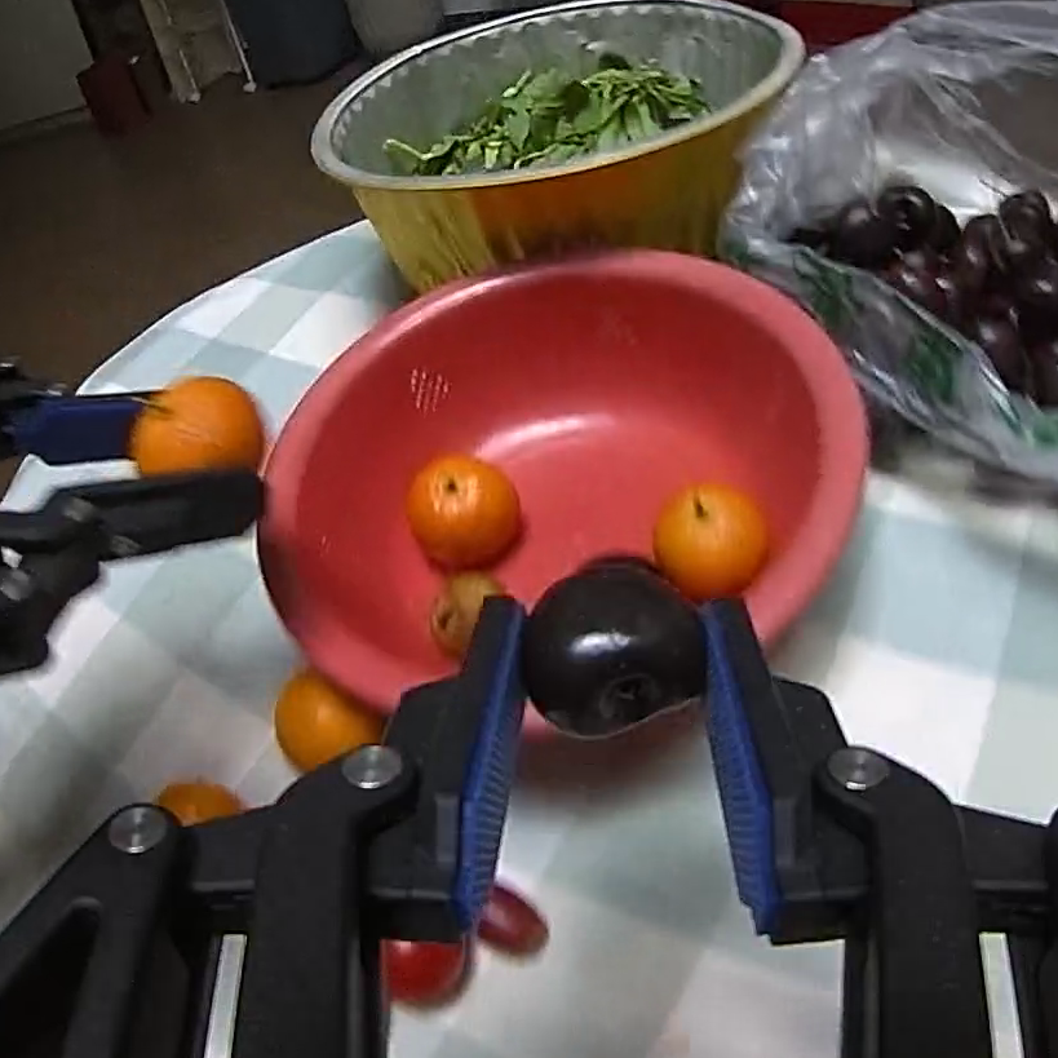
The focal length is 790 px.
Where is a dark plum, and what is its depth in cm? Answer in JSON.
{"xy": [610, 651], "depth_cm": 11.3}
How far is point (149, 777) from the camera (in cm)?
23.4
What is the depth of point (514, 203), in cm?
29.9
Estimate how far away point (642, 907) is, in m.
0.19
